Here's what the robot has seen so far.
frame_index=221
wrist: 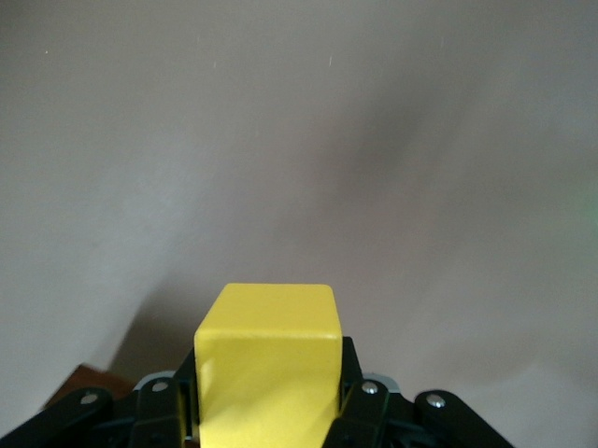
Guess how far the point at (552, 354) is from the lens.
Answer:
58.4 cm
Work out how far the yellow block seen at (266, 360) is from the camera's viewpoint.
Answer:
11.6 cm
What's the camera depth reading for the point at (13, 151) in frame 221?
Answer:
42.9 cm
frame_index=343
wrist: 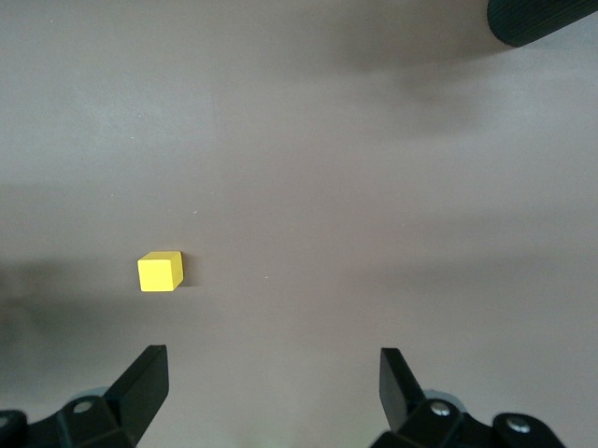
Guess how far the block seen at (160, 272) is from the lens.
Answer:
52.9 cm
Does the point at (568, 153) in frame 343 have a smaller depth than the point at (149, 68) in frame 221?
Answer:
no
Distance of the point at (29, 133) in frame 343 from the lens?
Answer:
53.9 cm
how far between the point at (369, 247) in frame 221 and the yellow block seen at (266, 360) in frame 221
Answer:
40.7 cm
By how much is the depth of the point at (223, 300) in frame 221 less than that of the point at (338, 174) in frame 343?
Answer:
40.8 cm
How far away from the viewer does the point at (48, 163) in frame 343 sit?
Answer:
54.8 cm
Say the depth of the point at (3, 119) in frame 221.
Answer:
42.2 cm
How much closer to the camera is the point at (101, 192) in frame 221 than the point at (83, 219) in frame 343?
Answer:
11.4 cm
